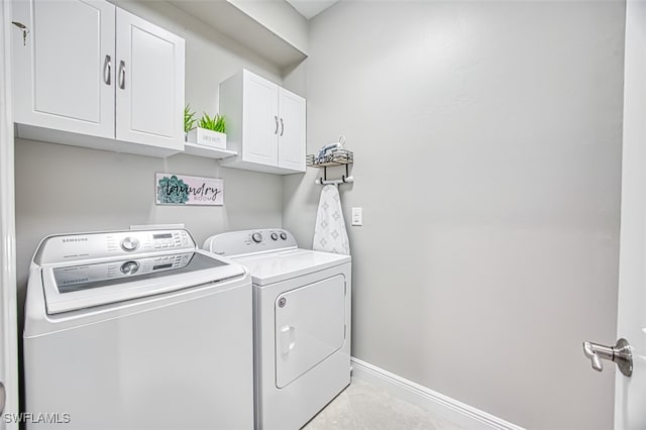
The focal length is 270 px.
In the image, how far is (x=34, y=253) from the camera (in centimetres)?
126

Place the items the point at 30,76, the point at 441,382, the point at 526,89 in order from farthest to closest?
the point at 441,382
the point at 526,89
the point at 30,76

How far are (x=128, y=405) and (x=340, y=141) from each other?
186cm

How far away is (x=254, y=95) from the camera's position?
1893 millimetres

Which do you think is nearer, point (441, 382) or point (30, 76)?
point (30, 76)

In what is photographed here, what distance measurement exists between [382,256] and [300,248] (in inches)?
29.7

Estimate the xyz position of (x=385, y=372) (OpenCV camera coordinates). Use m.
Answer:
(0.43, 1.10, 1.88)

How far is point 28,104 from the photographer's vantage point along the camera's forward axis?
1.06 meters

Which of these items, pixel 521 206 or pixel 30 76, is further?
pixel 521 206

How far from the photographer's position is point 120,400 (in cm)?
86

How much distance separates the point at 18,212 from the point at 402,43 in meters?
2.31

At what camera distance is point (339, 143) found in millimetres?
2004

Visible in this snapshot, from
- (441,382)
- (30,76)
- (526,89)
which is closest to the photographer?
(30,76)

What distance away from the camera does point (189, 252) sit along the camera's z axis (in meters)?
1.56

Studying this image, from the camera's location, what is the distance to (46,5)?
1095 mm

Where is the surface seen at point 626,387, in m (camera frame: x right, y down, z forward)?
(0.62, 0.35, 0.55)

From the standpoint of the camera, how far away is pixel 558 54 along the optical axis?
128 centimetres

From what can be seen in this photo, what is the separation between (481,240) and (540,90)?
0.80 meters

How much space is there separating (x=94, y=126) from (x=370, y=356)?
213 cm

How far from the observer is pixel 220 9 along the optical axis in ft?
5.87

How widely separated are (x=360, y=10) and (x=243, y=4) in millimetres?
830

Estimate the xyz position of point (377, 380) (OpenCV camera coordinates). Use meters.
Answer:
(0.38, 1.17, 1.91)
